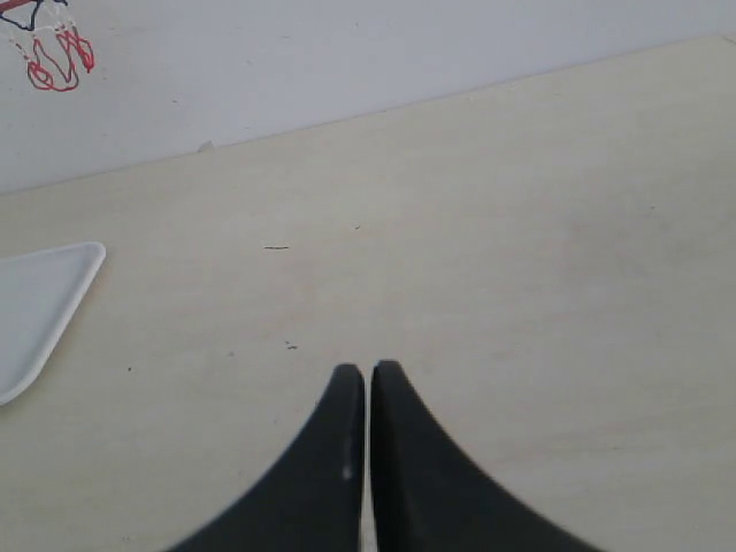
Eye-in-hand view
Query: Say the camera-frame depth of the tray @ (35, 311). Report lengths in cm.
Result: approximately 46.4 centimetres
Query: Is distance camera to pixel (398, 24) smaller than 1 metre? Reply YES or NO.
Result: YES
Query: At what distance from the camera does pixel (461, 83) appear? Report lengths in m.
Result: approximately 0.646 metres
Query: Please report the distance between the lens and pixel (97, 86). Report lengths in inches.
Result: approximately 25.1 inches
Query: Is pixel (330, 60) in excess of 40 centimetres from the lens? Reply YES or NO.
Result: YES
